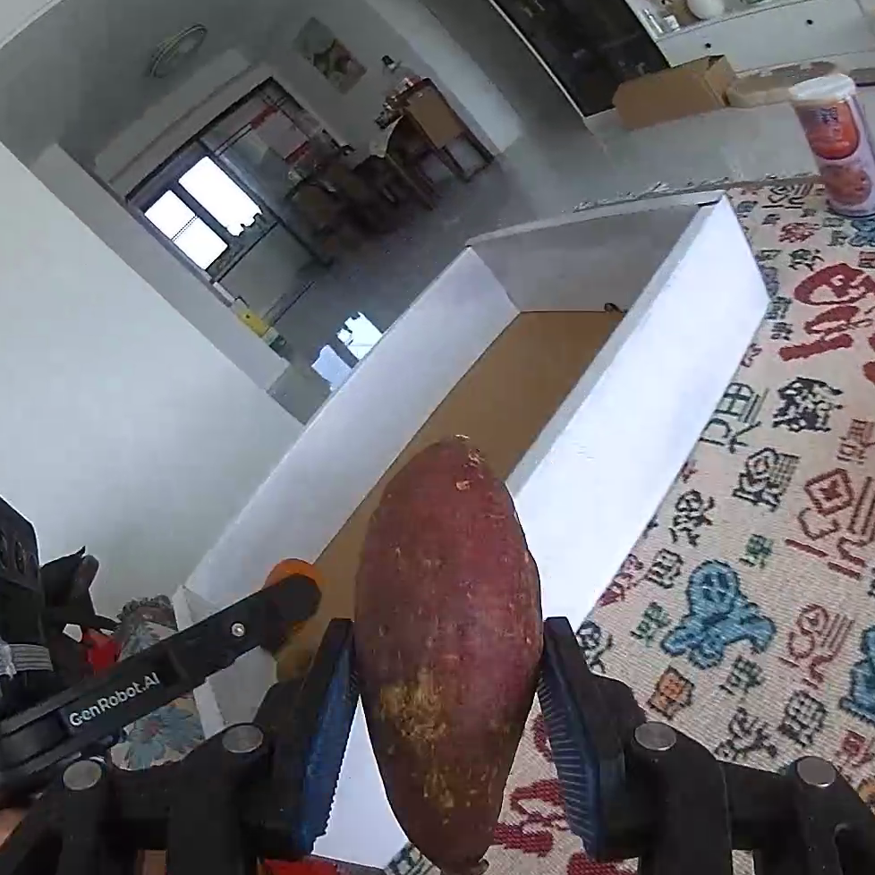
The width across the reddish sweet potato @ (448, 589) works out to 4 cm.
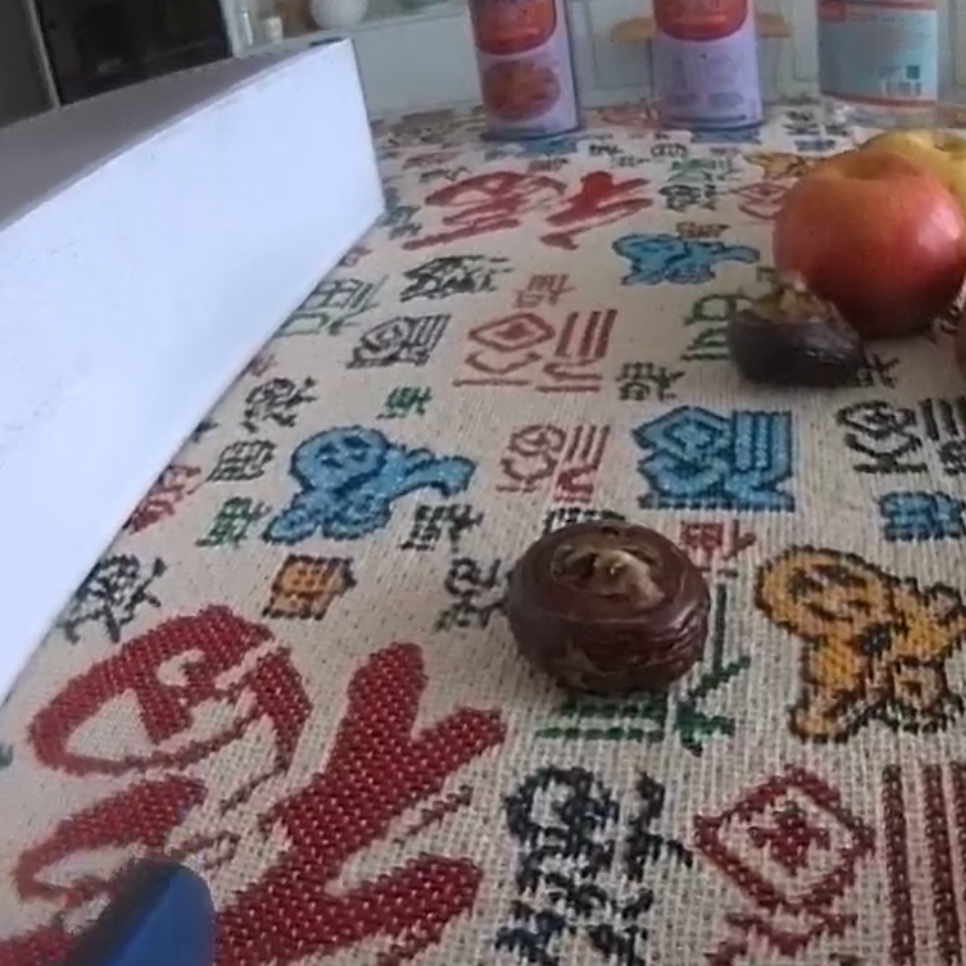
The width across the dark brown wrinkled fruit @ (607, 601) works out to 4 cm.
